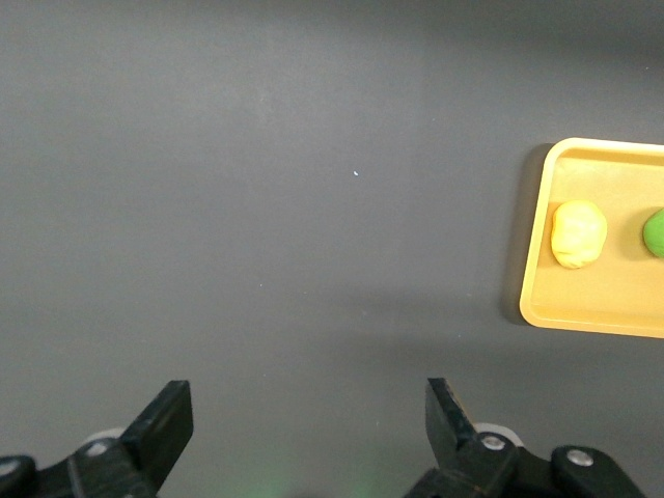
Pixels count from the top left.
Tell me if the tray is beyond 30 inches from the camera. Answer: Nope.
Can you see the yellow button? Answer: Nope.
